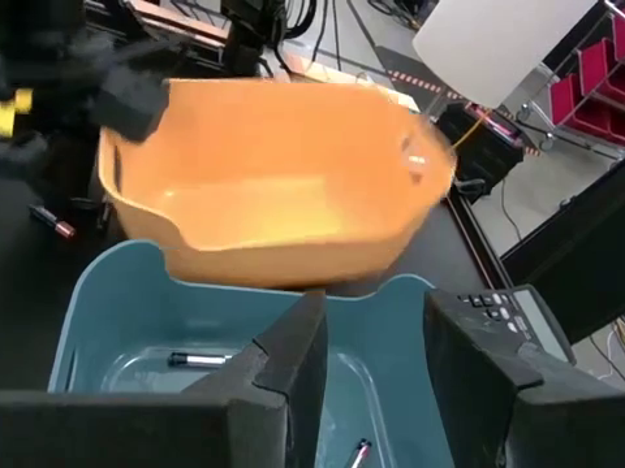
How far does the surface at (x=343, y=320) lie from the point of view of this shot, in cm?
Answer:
38.3 cm.
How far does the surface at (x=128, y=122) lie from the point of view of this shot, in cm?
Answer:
32.4 cm.
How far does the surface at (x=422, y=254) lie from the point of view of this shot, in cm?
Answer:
58.6 cm.
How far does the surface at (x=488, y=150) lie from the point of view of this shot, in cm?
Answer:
256.0 cm.
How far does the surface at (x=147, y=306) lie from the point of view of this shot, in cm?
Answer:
30.9 cm.
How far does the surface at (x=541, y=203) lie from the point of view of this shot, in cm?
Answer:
314.3 cm.
